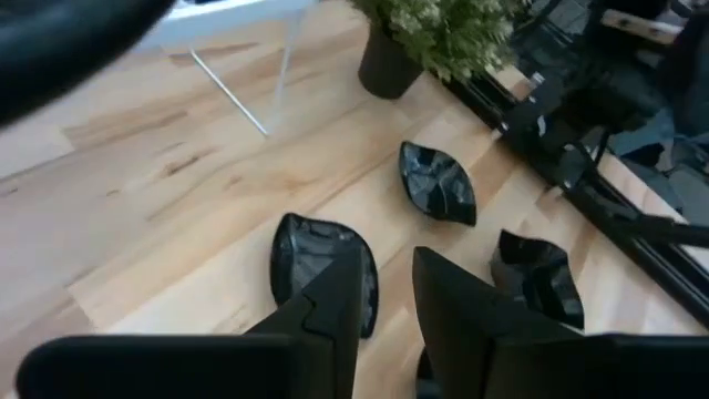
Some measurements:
With the camera unmoved, the horizontal direction the glossy black angular mini plate near [530, 269] must move in to be centred is left.
Horizontally, the gripper falls on this side of the pointed black plate near [434, 177] in the photo: left
best vertical move in the frame to get away from the glossy black angular mini plate near [530, 269]: up
